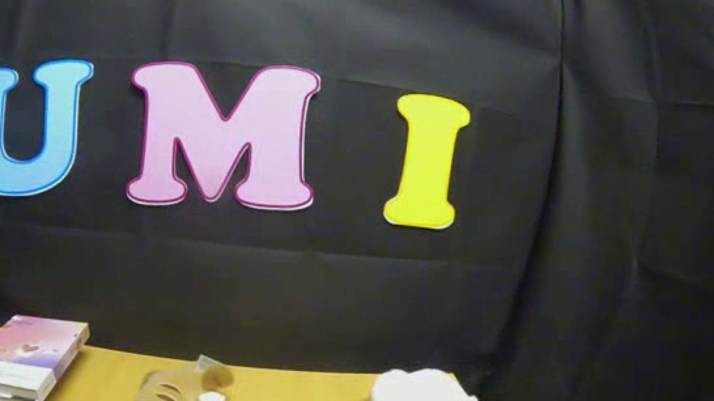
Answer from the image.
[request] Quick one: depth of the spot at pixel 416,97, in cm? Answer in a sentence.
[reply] The spot at pixel 416,97 sits 86.0 centimetres from the camera.
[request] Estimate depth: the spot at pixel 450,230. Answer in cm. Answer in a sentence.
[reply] From the lens, the spot at pixel 450,230 is about 91.8 centimetres away.
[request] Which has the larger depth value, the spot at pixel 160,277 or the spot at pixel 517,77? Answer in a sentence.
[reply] Measured from the camera, the farther of the spot at pixel 160,277 and the spot at pixel 517,77 is the spot at pixel 517,77.
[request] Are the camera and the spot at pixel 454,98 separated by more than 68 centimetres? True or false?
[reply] True.
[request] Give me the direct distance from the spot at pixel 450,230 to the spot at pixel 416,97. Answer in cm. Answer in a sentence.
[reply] The spot at pixel 450,230 and the spot at pixel 416,97 are 32.7 centimetres apart.
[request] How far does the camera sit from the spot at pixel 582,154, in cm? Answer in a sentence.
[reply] The spot at pixel 582,154 is at a depth of 90.3 centimetres.
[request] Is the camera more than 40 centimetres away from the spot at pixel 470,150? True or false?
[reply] True.
